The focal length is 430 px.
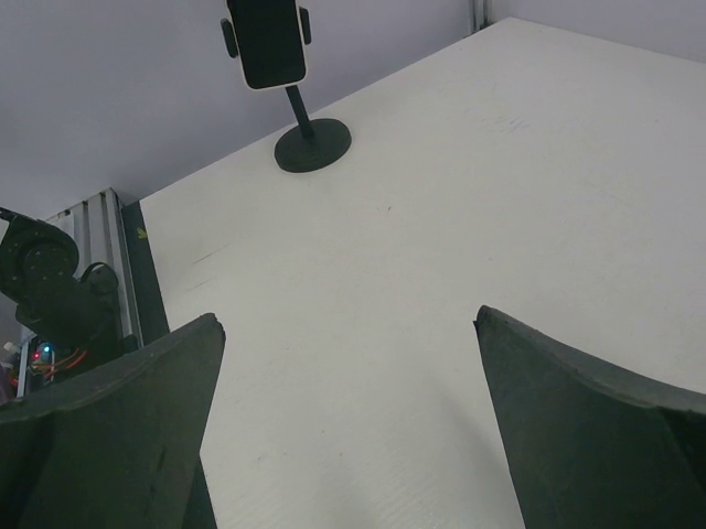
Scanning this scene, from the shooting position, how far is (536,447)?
105 millimetres

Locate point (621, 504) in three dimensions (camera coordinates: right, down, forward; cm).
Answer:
(4.6, 4.0, 7.3)

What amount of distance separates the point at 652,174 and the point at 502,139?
0.543ft

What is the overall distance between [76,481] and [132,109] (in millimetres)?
696

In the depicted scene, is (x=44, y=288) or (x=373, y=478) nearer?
(x=373, y=478)

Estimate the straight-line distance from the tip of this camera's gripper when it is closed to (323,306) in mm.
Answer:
267

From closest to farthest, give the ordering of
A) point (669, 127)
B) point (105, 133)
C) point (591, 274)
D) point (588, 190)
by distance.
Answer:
1. point (591, 274)
2. point (588, 190)
3. point (669, 127)
4. point (105, 133)

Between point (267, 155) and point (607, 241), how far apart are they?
46.0 cm

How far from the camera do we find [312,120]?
2.112 ft

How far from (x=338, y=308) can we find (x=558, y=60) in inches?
19.77

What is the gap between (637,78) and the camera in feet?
1.75

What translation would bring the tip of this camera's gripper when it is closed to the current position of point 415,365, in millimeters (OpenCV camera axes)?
(51, 59, 199)

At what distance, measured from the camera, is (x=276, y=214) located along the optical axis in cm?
53.3

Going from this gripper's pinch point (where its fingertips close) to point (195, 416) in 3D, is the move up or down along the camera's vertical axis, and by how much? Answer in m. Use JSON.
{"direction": "down", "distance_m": 0.024}

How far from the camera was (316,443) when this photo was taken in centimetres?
32.6

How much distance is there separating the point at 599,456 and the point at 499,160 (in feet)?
1.53

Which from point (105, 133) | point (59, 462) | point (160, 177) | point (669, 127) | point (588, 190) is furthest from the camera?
point (160, 177)

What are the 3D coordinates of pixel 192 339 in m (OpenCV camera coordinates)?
(-0.046, 0.020, 0.121)

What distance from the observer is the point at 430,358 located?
349 mm

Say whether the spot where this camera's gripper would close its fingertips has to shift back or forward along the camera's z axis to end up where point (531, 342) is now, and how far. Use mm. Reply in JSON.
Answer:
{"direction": "back", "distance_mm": 40}

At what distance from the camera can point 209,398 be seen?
5.27 inches

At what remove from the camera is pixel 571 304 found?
34.9 cm

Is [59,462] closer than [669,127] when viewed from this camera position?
Yes

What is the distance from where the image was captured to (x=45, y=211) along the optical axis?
0.67 meters

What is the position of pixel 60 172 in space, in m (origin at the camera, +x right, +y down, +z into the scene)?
(-0.447, -0.149, 0.647)

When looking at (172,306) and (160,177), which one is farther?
(160,177)

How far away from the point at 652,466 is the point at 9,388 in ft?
1.89
